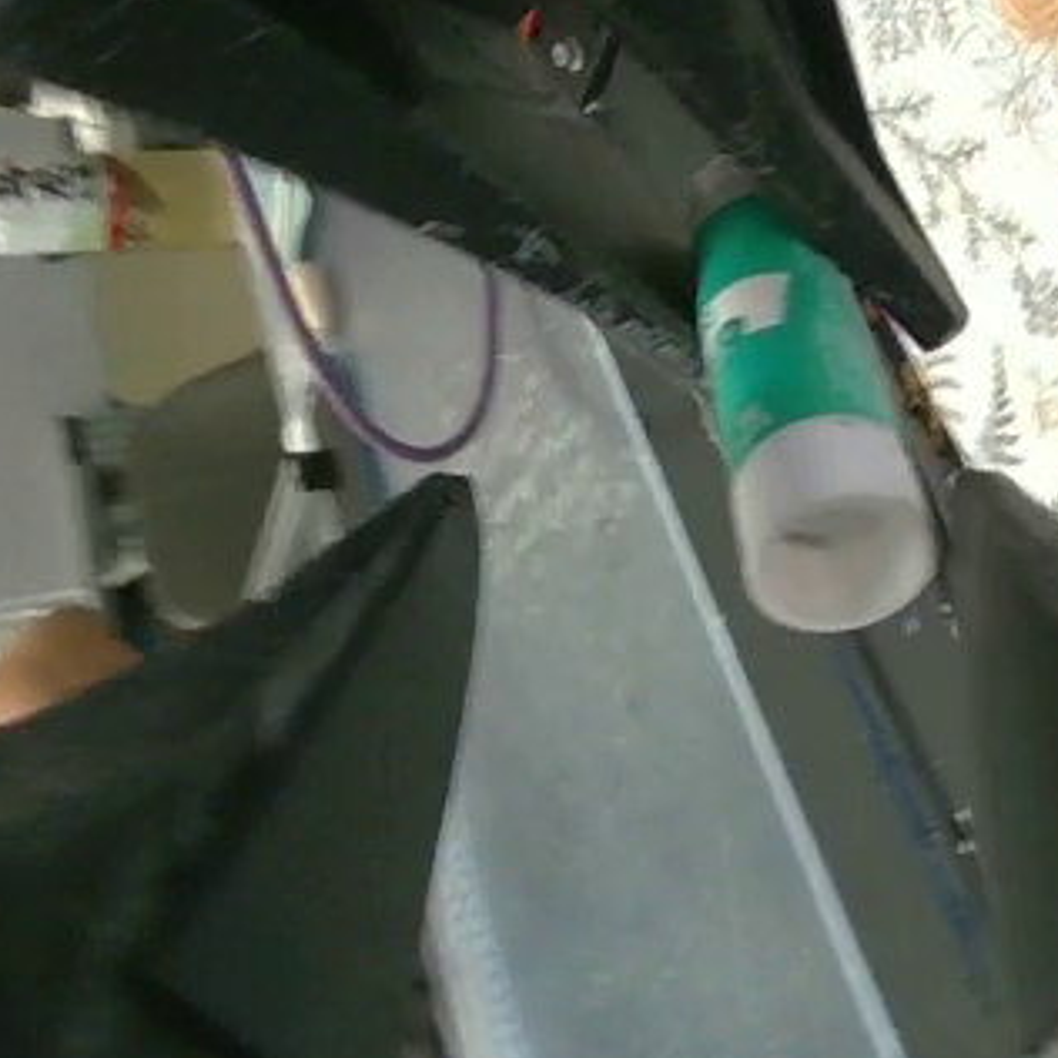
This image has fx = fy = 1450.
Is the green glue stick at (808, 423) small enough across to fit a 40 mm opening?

yes

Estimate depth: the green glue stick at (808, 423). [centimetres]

Roughly 15 cm from the viewpoint.

